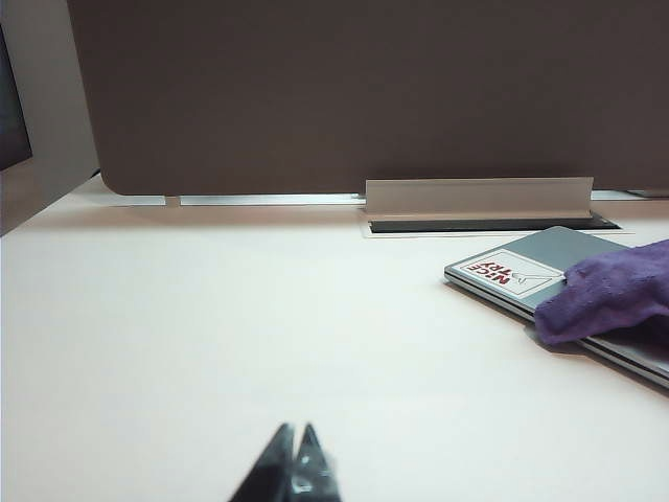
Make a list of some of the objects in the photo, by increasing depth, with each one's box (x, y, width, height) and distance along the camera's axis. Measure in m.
- purple cloth: [534, 239, 135, 105], 0.403 m
- gray laptop: [444, 227, 225, 161], 0.525 m
- brown desk divider panel: [69, 0, 600, 195], 0.713 m

